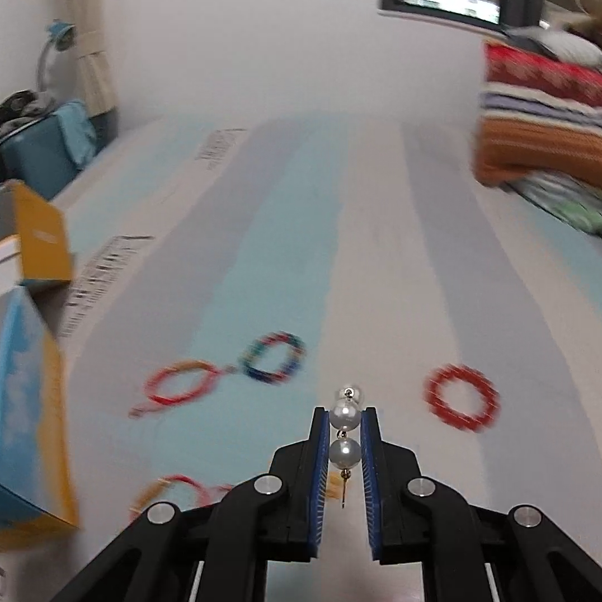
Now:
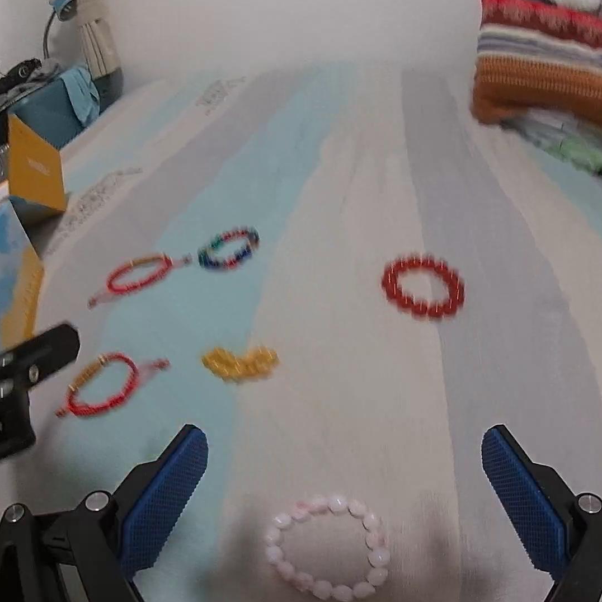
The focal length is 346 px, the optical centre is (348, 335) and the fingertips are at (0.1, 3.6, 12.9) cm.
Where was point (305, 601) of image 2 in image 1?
out of view
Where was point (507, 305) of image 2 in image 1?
[532, 407]
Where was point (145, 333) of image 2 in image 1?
[206, 454]
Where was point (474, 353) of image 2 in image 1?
[508, 459]
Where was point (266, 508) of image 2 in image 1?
out of view
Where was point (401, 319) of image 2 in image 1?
[446, 431]
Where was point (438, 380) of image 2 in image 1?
[482, 487]
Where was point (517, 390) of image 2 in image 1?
[543, 485]
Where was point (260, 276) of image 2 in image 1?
[312, 388]
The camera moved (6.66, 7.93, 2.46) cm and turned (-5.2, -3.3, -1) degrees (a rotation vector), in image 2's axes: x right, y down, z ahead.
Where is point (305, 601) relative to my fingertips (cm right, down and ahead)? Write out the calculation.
In image 1: out of view, so can't triangulate
Depth by eye ≈ 15.7 cm
Right of the camera ≈ -2.5 cm
Down from the camera ≈ 15.6 cm
From the fingertips = (right, down, depth) - fingertips = (-2.5, 15.6, 15.7) - (0.1, 3.6, 12.9) = (-2.6, 12.0, 2.8) cm
If I closed now, would that point be between the fingertips? no
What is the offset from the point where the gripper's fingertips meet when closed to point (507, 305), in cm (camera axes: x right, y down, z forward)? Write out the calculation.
In image 1: (532, 407)
Lens distortion: too large to triangulate
Depth by eye ≈ 30.0 cm
Right of the camera ≈ 15.0 cm
Down from the camera ≈ -2.8 cm
From the fingertips = (right, down, depth) - fingertips = (15.0, -2.8, 30.0) - (0.1, 3.6, 12.9) = (14.9, -6.4, 17.1) cm
If I closed now, would that point be between the fingertips? no
